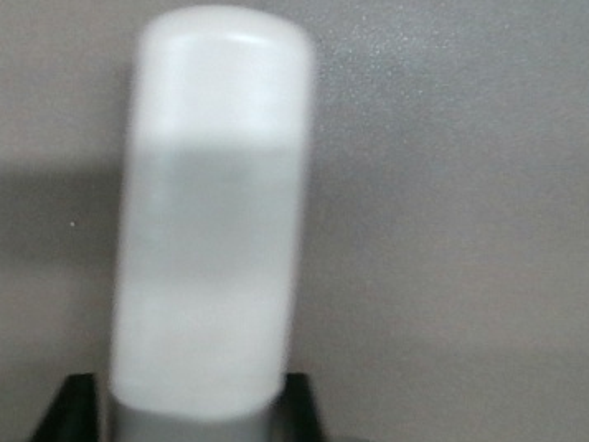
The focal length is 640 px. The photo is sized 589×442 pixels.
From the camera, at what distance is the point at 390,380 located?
0.639 feet

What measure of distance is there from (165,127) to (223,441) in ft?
0.221

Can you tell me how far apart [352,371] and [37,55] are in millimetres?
129

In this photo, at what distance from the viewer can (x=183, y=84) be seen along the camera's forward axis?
12.8cm

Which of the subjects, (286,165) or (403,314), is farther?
(403,314)

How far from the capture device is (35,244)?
0.587 ft

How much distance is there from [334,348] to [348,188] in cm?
4.7

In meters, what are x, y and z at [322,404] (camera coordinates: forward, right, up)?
(0.194, 0.008, -0.054)

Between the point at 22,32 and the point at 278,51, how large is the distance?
0.084 metres

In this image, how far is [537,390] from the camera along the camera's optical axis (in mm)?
199

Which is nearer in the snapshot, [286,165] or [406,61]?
[286,165]

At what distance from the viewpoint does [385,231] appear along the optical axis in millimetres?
188

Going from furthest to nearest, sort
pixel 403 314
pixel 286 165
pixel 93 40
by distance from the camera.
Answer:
1. pixel 403 314
2. pixel 93 40
3. pixel 286 165

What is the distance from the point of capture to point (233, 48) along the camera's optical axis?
128 mm

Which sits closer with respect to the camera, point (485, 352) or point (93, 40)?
point (93, 40)

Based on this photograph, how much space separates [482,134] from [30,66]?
12.9 centimetres

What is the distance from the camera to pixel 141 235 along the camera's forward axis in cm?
13.3

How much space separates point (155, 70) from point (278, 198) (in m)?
0.037

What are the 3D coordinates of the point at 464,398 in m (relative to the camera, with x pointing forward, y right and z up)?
(0.198, 0.049, -0.052)

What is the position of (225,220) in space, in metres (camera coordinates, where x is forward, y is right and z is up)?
(0.132, -0.014, 0.000)

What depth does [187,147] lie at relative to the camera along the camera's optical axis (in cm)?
12.9

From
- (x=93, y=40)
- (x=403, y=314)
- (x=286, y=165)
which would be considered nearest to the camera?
(x=286, y=165)

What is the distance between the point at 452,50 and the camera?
0.181 m
